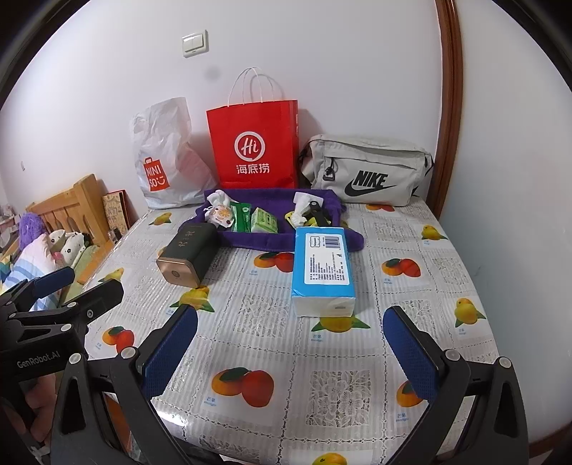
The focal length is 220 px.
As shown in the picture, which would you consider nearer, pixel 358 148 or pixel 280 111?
pixel 280 111

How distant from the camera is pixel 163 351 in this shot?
0.230 feet

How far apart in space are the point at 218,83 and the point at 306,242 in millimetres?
579

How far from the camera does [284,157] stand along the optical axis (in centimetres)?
55.2

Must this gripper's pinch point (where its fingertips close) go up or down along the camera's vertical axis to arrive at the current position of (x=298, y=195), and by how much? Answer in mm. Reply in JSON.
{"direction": "up", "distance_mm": 155}

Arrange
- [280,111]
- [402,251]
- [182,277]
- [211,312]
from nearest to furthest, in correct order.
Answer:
1. [211,312]
2. [182,277]
3. [402,251]
4. [280,111]

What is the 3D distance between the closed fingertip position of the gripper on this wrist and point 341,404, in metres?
0.191

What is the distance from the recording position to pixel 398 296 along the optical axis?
1.114 ft

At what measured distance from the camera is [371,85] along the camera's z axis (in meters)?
0.502

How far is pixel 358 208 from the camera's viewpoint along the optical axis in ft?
1.878

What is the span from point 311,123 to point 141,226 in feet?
1.983

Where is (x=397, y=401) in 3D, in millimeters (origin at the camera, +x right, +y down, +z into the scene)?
(137, 202, 203)

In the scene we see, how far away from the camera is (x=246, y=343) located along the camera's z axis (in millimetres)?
289

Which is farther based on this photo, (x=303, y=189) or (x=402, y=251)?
(x=303, y=189)

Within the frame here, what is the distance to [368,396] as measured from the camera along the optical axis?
0.707ft

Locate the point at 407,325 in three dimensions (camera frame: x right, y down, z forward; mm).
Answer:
(53, 37, 85)

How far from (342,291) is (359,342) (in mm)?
81

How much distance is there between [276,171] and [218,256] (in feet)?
0.931

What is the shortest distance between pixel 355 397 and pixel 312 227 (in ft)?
0.954

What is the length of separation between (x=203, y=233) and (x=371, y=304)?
1.080 feet

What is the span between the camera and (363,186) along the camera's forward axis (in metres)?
0.549

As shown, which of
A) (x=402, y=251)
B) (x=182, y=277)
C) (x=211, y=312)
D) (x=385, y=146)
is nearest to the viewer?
(x=211, y=312)

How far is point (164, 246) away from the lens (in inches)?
18.61

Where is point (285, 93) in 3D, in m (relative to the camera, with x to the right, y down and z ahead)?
(-0.017, -0.445, 0.547)

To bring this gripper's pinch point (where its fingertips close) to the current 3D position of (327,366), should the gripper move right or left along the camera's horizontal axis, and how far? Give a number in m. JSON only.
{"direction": "right", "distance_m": 0.047}

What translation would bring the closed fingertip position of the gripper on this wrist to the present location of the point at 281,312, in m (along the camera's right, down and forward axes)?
(-0.016, 0.072, 0.204)

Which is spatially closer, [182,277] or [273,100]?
[182,277]
